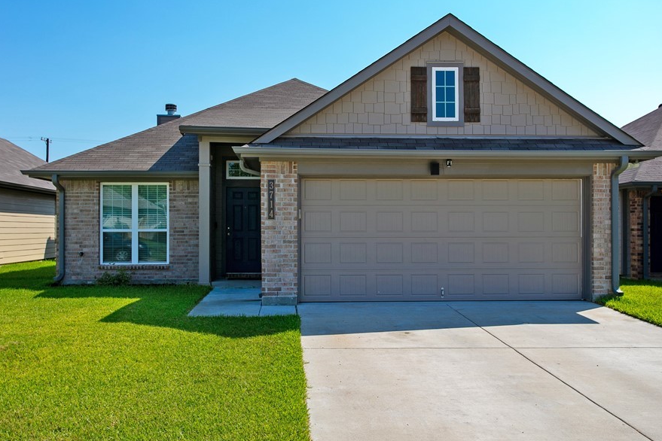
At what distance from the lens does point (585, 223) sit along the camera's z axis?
9.67 metres

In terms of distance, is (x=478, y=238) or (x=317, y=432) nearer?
(x=317, y=432)

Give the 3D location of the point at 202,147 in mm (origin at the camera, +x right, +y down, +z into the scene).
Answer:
(-2802, -1610, 11269)

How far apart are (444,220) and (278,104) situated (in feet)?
20.3

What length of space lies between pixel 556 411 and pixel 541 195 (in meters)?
6.01

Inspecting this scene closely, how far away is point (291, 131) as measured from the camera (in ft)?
31.1

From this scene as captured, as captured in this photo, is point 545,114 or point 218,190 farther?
point 218,190

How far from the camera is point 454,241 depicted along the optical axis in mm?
9635

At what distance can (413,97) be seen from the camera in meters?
9.65

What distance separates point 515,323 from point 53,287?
9.54 metres

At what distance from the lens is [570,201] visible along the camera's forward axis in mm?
9739

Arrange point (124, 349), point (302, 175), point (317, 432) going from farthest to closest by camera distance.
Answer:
point (302, 175), point (124, 349), point (317, 432)

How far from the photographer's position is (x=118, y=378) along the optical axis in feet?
16.4

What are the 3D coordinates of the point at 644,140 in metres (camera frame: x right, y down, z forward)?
(9.11, -2.34, 15.01)

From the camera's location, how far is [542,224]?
973 centimetres

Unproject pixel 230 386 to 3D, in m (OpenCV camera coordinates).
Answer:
(-0.92, 1.53, 4.80)

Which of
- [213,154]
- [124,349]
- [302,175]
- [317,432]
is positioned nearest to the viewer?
[317,432]

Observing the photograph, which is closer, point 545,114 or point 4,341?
point 4,341

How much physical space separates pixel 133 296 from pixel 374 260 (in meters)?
4.72

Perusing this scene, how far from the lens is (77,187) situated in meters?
11.9

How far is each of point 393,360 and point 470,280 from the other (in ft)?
13.8

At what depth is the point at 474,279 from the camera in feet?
31.8

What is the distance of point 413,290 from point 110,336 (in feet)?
17.2
